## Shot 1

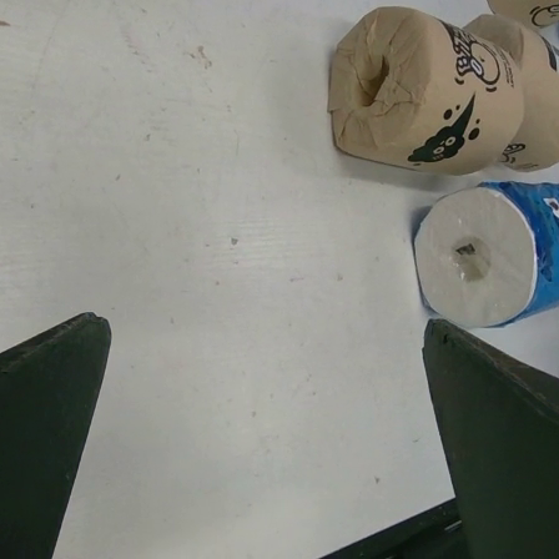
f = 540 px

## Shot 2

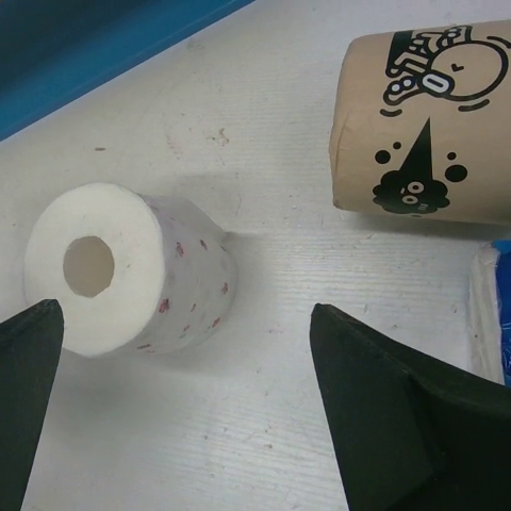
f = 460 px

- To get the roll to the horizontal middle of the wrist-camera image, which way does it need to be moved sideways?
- Right.
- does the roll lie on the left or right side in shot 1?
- Right.
